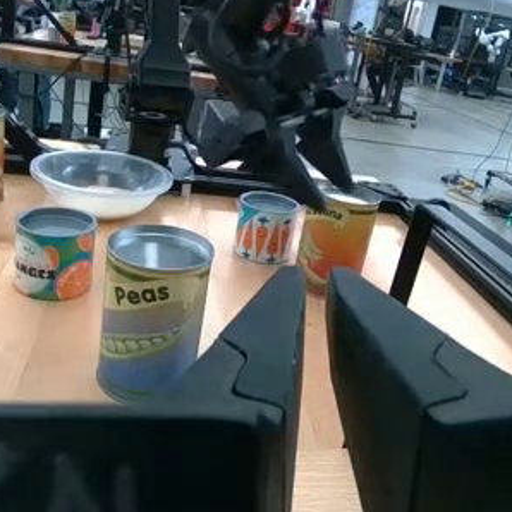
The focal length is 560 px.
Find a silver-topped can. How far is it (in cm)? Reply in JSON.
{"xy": [267, 210], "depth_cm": 56.7}
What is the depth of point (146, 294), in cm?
32.7
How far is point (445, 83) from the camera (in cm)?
546.0
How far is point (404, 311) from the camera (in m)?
0.085
